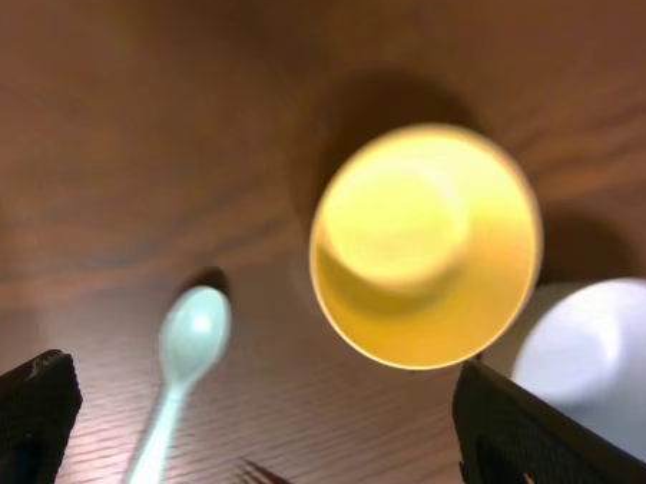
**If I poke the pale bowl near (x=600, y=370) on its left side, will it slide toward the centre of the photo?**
No.

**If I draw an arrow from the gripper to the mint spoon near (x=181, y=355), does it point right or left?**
Left.

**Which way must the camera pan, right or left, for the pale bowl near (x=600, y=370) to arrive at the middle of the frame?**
Right.

